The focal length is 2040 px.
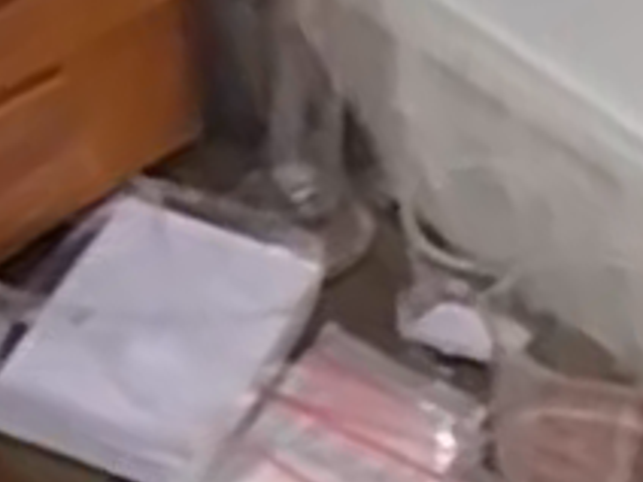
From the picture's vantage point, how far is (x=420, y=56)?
2.521 feet

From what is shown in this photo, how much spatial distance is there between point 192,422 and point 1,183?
0.371 feet

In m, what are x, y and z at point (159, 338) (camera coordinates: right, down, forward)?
(-0.057, 0.034, 0.713)

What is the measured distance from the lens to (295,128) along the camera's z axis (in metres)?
0.80

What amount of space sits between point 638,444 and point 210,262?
17.0 cm

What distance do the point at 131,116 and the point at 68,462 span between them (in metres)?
0.14

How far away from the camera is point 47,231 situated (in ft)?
2.56

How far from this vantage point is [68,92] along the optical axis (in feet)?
2.43

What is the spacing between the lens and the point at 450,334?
77.9 cm

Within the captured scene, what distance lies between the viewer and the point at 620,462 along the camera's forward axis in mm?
716

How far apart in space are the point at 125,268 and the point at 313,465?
0.345 ft

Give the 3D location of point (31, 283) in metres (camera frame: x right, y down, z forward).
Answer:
(-0.108, 0.016, 0.758)

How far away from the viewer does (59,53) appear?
0.74m

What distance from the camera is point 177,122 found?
803mm

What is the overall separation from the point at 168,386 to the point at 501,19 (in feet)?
0.62

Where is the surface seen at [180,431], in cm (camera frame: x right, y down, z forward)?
(-4.9, 6.7, 71.1)

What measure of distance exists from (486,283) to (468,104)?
0.07 m

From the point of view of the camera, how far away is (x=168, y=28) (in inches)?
30.31
